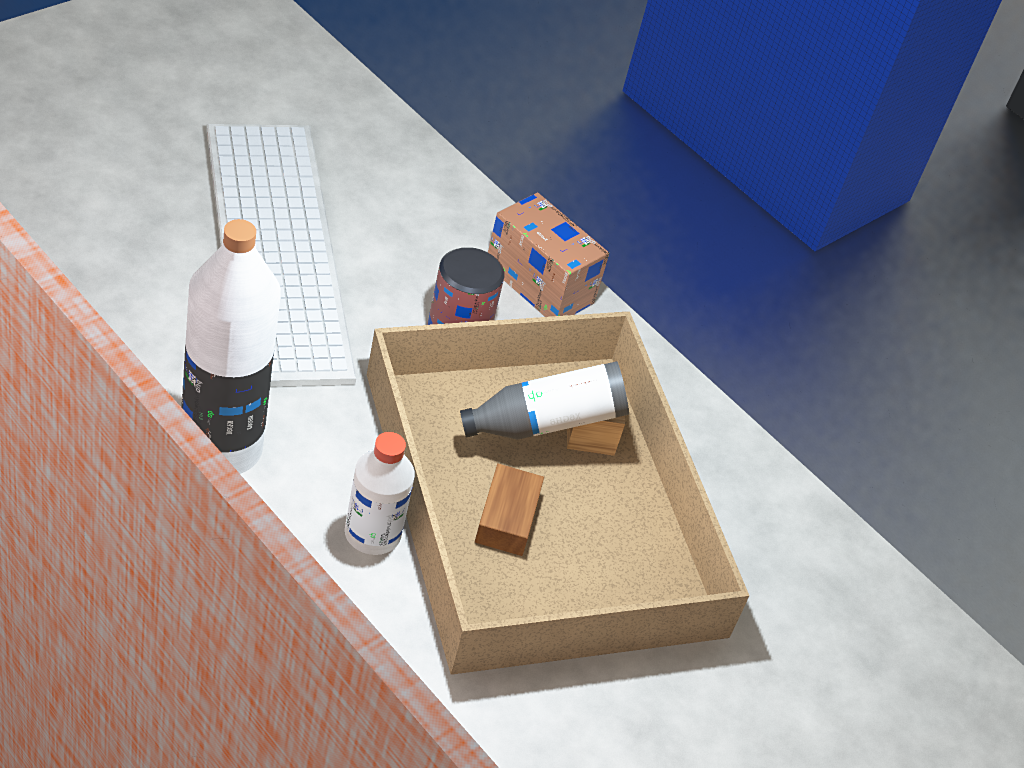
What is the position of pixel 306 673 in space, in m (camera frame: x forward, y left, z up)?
(1.132, 0.134, -0.188)

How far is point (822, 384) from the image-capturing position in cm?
297.7

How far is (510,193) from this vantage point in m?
3.168

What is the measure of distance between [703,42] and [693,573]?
160.9 centimetres

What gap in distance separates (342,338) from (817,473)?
3.693 ft

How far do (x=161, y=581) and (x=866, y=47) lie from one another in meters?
1.994

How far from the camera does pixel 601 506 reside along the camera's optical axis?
188.1 cm

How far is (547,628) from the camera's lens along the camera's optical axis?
5.536 ft

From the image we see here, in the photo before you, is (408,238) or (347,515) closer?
(347,515)

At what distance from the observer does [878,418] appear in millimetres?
2945

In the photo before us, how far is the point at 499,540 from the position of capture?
5.922 feet

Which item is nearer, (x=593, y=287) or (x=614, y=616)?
(x=614, y=616)

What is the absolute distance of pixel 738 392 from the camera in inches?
115.24

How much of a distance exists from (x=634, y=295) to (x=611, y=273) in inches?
2.46

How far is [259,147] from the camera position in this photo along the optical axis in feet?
7.075

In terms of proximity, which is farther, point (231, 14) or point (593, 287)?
point (231, 14)

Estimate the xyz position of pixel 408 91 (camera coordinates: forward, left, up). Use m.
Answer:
(3.316, 0.197, 0.558)
